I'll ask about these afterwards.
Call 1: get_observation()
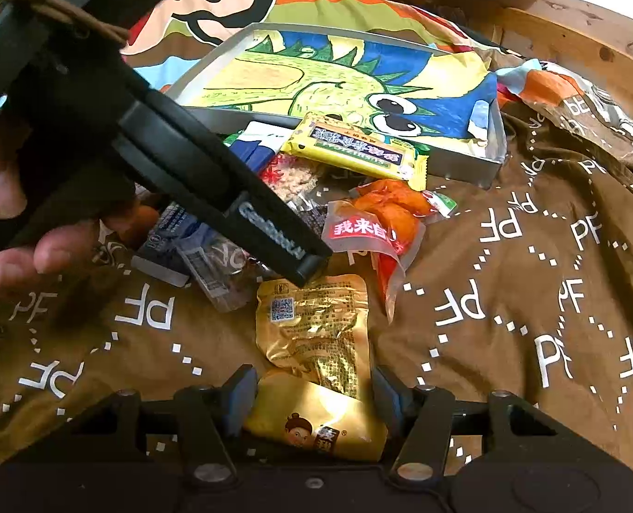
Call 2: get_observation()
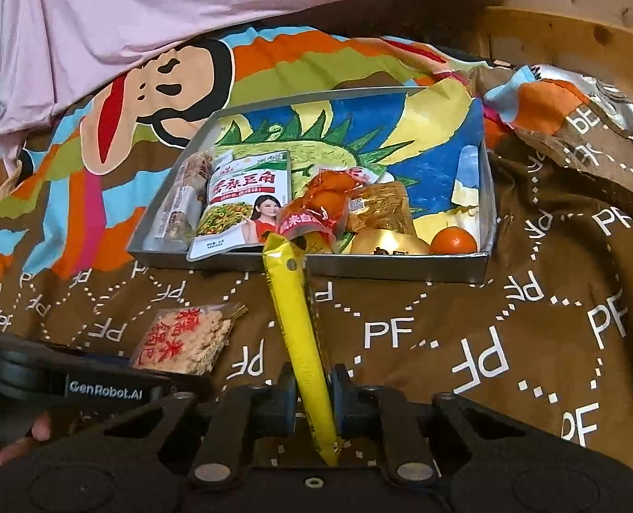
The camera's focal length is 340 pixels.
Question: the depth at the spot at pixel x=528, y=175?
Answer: around 243 mm

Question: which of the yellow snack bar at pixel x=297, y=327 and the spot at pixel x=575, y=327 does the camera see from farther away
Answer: the spot at pixel x=575, y=327

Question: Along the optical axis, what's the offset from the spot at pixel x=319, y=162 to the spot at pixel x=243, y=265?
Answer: around -82 mm

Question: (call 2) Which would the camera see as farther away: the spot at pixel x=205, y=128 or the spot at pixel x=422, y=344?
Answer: the spot at pixel x=205, y=128

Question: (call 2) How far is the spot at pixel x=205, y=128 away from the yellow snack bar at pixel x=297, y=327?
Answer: around 443 mm

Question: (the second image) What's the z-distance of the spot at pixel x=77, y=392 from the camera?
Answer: around 105 mm

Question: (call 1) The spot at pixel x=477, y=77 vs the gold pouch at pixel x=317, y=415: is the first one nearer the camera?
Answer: no

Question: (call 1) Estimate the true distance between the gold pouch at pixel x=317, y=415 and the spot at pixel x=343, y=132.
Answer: around 218 mm

